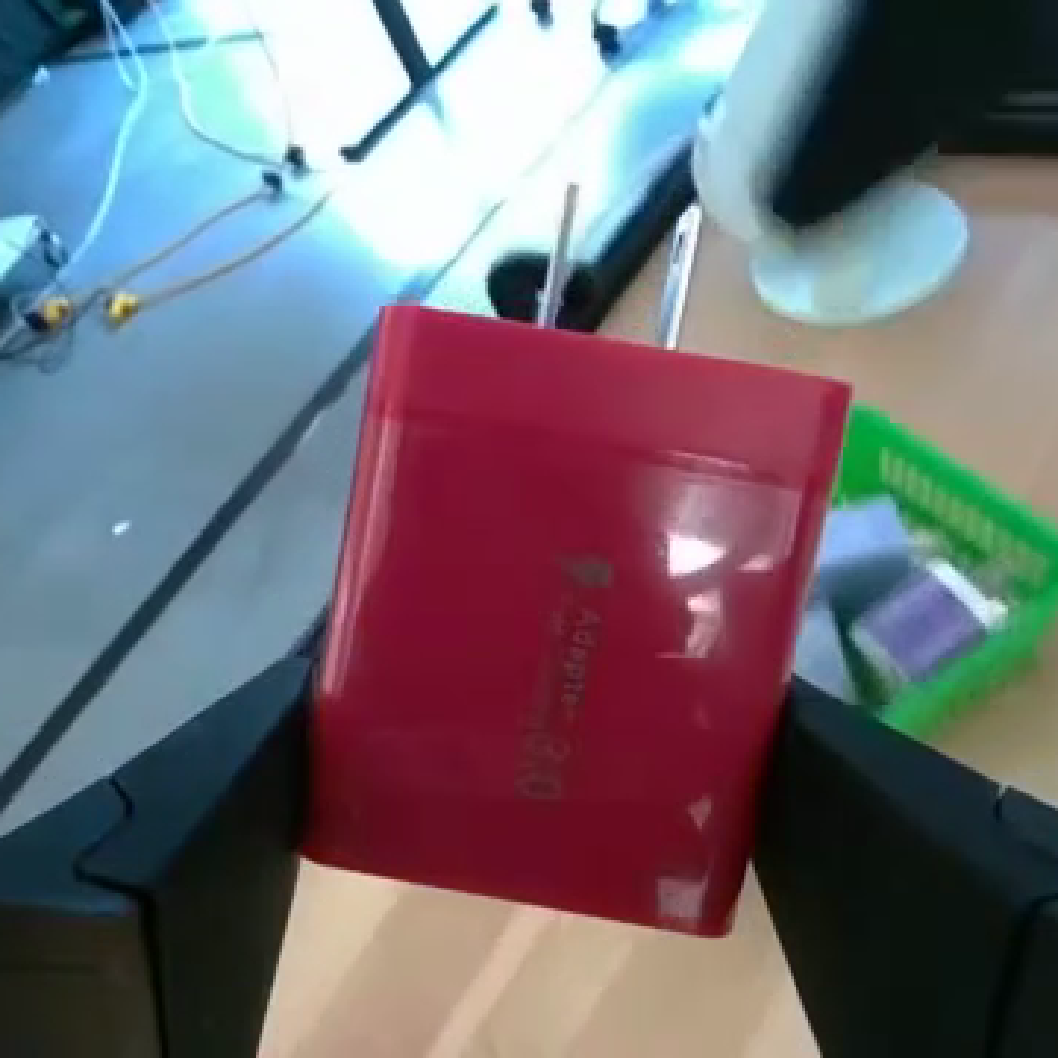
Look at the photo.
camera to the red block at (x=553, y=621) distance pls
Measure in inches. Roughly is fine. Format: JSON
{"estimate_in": 4}
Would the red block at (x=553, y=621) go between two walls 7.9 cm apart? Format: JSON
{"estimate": true}
